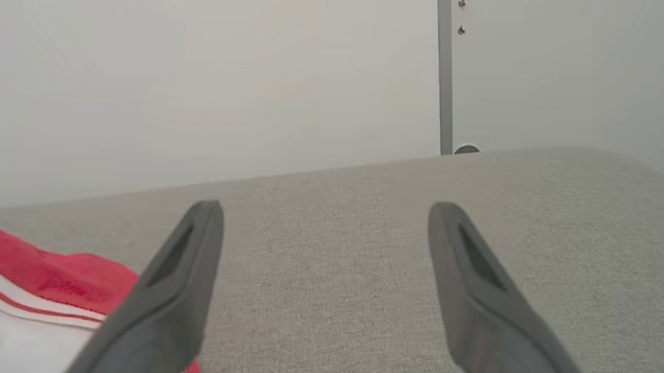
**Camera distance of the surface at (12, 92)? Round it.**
67 centimetres

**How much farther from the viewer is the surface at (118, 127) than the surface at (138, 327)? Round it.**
63 centimetres

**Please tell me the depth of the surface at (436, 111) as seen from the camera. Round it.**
74 centimetres

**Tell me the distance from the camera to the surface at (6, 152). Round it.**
71 centimetres

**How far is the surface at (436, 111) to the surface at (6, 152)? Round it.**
60 centimetres

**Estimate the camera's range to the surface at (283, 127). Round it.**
73 centimetres

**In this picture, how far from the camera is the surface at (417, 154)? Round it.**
76 centimetres

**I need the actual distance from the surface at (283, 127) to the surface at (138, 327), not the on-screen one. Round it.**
66 centimetres

